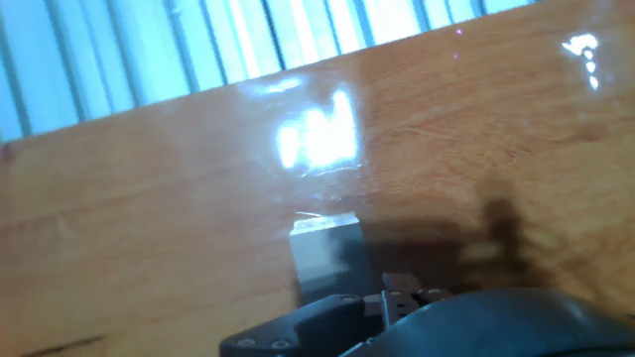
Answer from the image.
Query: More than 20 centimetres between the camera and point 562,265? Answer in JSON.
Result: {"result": true}
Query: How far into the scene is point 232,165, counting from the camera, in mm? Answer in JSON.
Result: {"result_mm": 347}
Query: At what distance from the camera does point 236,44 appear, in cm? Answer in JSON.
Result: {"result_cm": 35.0}
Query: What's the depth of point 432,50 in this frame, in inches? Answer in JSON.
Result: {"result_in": 13.6}
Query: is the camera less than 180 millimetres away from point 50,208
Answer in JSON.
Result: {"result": false}
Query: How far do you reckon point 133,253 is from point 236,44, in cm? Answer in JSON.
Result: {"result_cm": 18.0}
